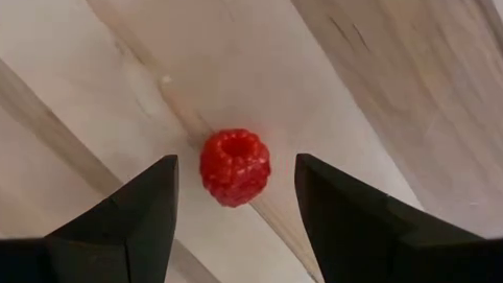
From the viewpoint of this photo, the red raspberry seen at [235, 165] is 4.2 inches away.
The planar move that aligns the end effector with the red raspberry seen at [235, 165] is 0.1 inches left and 0.1 inches up.
